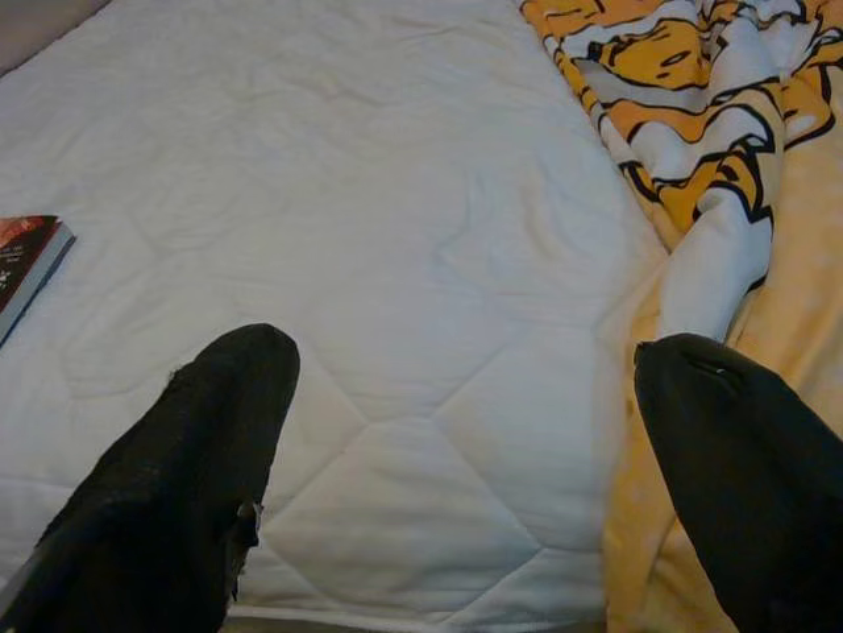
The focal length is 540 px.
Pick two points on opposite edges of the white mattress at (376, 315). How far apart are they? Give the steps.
Real size ≈ 41.3 cm
Edges: (28, 315), (622, 315)
Apparent size = 622 - 28 = 594 px
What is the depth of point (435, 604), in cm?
30.2
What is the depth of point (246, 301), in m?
0.374
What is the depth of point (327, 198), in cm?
44.5
